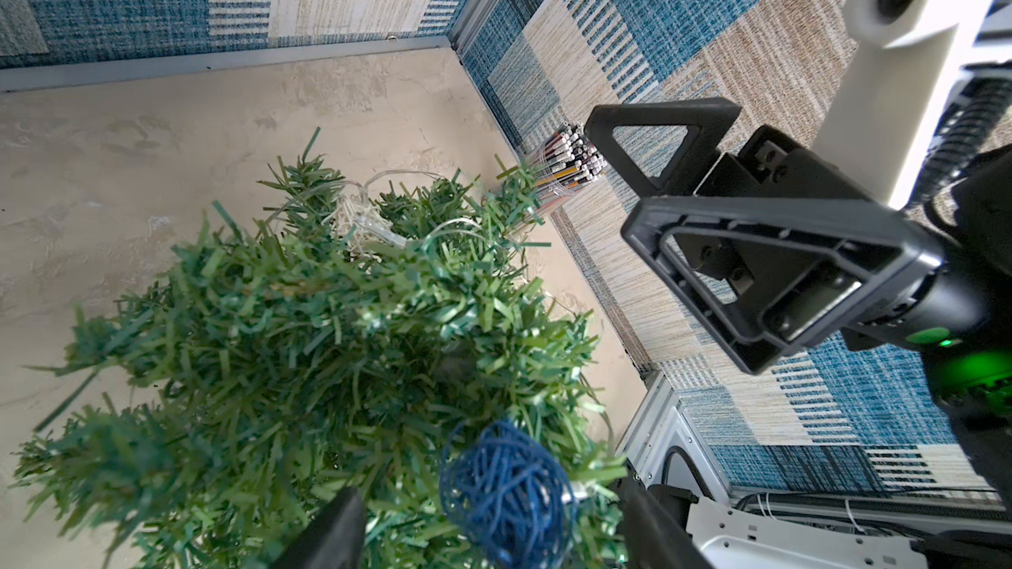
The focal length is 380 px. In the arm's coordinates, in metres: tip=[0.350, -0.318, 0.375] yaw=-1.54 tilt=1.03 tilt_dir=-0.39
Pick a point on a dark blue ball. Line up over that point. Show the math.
Dark blue ball: at (508, 515)
Going straight down, the gripper lands at: (497, 508)
Offset right in the picture: about -0.001 m
Offset up in the picture: about -0.001 m
Picture right, in the arm's axes = (cos(yaw), sin(yaw)) = (cos(-1.54), sin(-1.54)) = (0.031, -1.000)
Picture up, in the arm's axes = (-sin(yaw), cos(yaw)) = (1.000, 0.031)
Move = offset right * picture right + offset up * picture up = -0.001 * (0.031, -1.000) + (-0.001) * (1.000, 0.031) = (-0.001, 0.001) m
Target = tip + move = (0.350, -0.318) + (-0.001, 0.001) = (0.349, -0.317) m
Distance to move = sqrt((-0.001)^2 + 0.001^2) = 0.001 m
Lined up before moving (within 0.02 m)? 0.001 < 0.02, so yes
